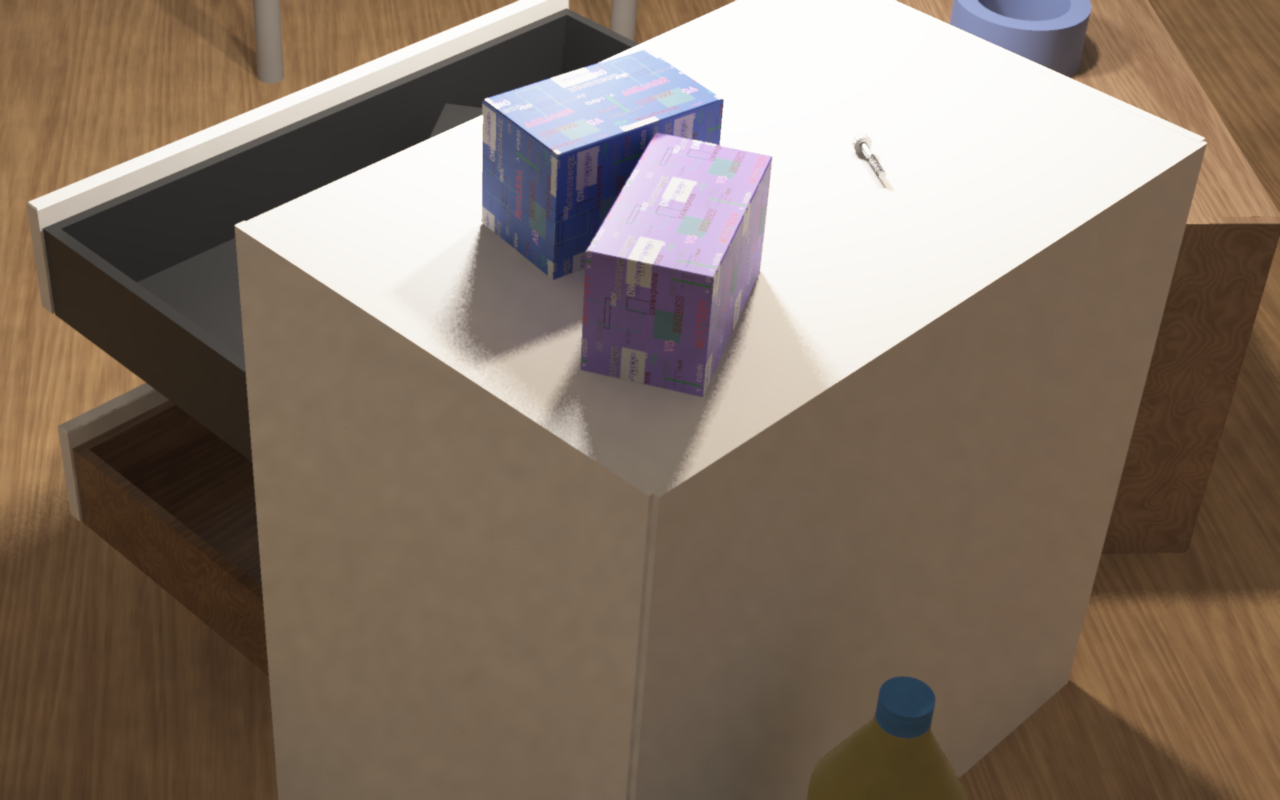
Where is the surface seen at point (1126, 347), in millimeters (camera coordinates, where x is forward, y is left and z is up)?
(1314, -311, 34)

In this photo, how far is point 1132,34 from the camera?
1.698 m

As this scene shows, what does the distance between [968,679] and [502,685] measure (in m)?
0.389

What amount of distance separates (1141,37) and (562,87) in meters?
0.755

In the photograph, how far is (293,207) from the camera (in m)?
1.142

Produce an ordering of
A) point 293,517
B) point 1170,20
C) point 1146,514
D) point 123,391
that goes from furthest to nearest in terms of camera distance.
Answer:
point 1170,20, point 123,391, point 1146,514, point 293,517

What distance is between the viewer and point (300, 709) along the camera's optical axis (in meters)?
1.323

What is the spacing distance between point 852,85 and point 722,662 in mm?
401

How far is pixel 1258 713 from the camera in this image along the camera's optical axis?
1526mm

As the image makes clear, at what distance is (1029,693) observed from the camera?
4.877 ft

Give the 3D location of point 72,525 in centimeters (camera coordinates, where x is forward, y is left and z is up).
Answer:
(161.7, 44.7, -9.9)

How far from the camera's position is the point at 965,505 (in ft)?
4.062

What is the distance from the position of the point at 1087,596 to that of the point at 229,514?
0.623 m

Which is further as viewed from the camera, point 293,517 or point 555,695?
point 293,517

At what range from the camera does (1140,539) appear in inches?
65.06

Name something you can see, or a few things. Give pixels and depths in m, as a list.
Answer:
- bolt (864,148): 1.213 m

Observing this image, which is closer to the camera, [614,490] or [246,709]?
[614,490]

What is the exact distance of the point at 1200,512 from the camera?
170.8 centimetres
